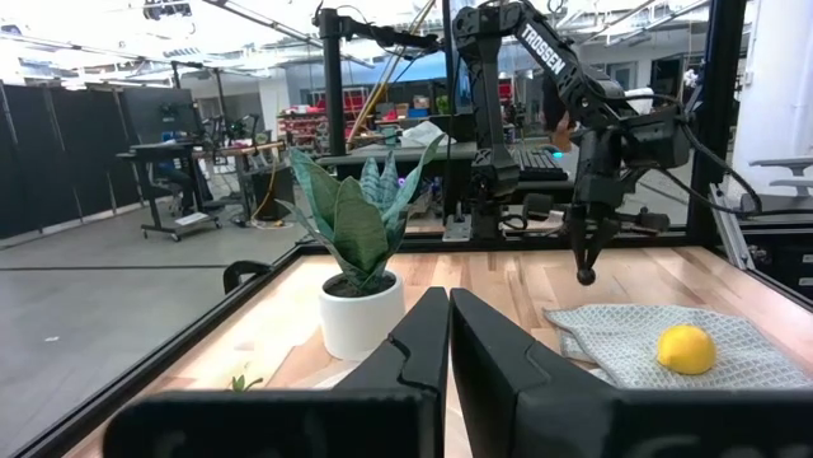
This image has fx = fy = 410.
If the photo were rotated 180 degrees, which side of the lemon would the potted plant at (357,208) be on, right or left?
Right.
Picture a shutter sliding up over the image from the bottom. Which gets covered first: the potted plant or the lemon?
The lemon.
A person faces the camera. To push the lemon toward the potted plant, which way should they slide it, their left or right?
Right.
